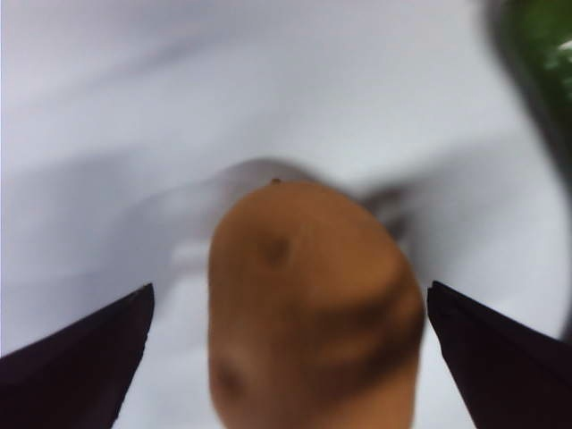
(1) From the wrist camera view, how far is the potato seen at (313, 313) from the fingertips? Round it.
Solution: 0.03 m.
